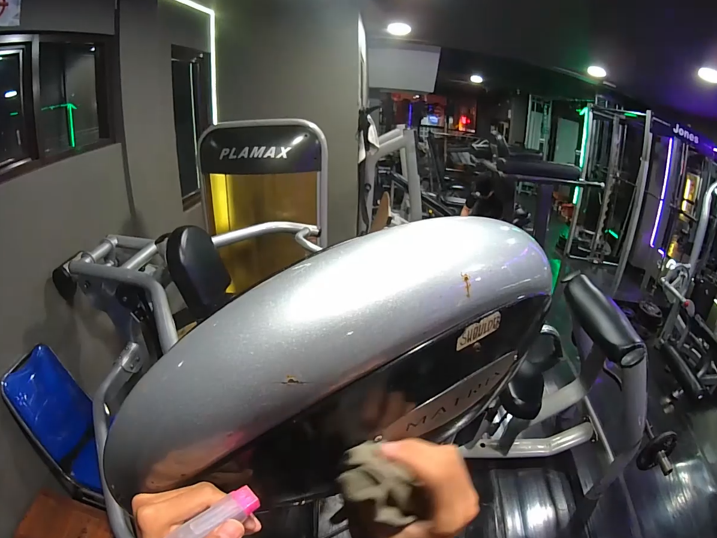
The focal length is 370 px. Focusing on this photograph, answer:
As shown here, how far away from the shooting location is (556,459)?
1578mm

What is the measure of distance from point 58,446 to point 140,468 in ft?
4.753

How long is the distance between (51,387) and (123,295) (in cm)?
54.9

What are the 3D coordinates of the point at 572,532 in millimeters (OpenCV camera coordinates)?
(1115, 1227, 1232)

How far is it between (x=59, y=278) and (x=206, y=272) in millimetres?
736

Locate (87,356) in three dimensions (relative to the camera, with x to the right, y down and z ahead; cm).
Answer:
(-120.2, 37.5, 128.4)

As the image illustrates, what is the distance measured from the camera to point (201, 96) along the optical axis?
2.520 m

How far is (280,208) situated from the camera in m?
1.679

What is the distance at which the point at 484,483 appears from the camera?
145.5 cm

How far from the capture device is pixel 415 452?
0.759 feet

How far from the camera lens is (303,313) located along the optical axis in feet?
0.676

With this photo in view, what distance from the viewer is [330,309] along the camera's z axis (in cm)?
20.7

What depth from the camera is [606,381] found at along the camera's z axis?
1434 mm

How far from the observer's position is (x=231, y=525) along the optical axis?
172 mm

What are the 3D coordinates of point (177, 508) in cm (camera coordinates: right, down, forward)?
(-11.2, 15.3, 17.8)

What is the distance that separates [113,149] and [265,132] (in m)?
0.768
